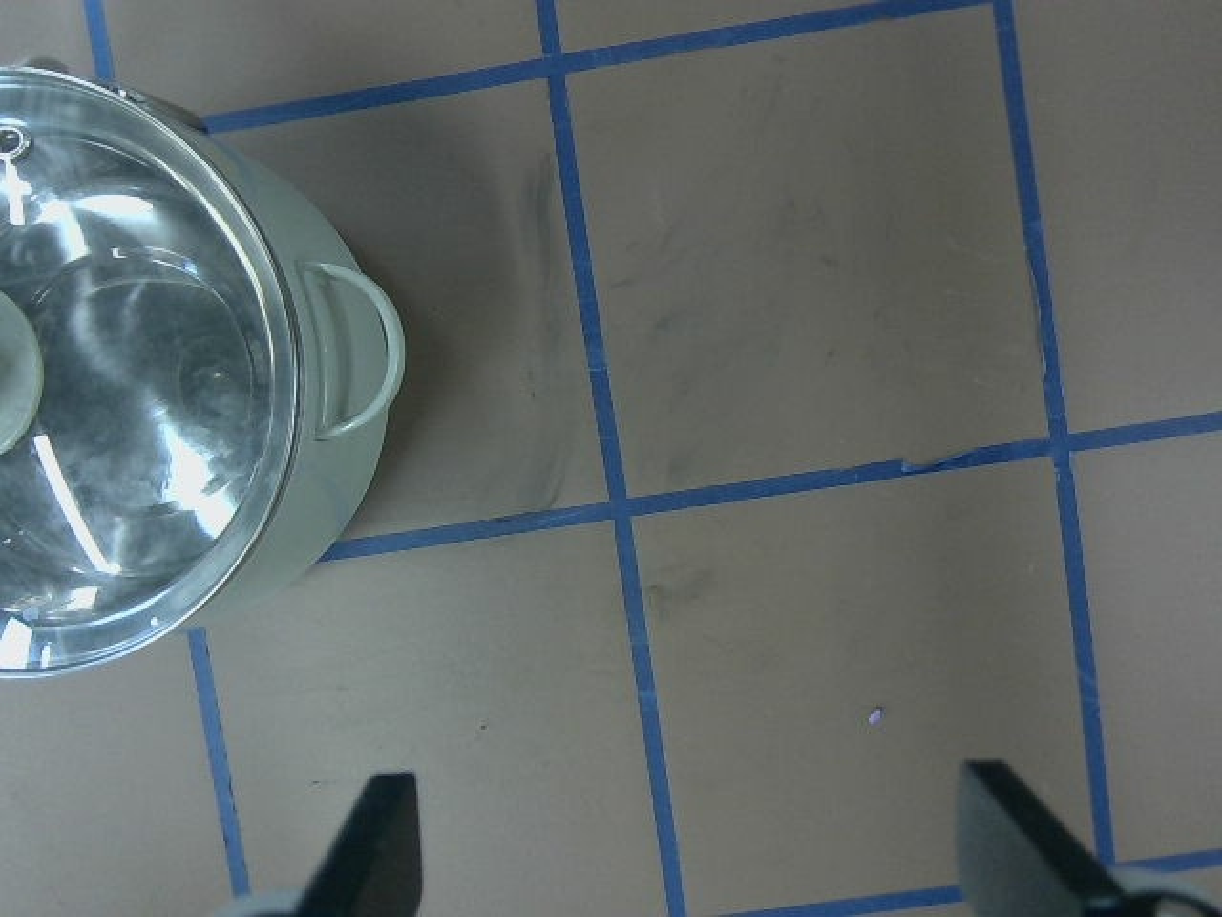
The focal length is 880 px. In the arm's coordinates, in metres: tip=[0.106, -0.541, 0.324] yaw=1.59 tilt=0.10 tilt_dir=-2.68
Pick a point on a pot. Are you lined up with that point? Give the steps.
Pot: pixel (201, 348)
Spot straight below the gripper: (665, 562)
Error right in the picture ≈ -0.225 m
Error up in the picture ≈ 0.114 m
Picture right, in the arm's axes = (cos(yaw), sin(yaw)) = (cos(1.59), sin(1.59)) = (-0.019, 1.000)
Picture up, in the arm's axes = (-sin(yaw), cos(yaw)) = (-1.000, -0.019)
Move = error right × picture right + error up × picture up = -0.225 × (-0.019, 1.000) + 0.114 × (-1.000, -0.019) = (-0.110, -0.227) m
New position = tip + move = (0.106, -0.541) + (-0.110, -0.227) = (-0.004, -0.768) m
Distance to move = √((-0.110)² + (-0.227)²) = 0.252 m
Lined up (within 0.02 m)? 0.252 ≥ 0.02, so no
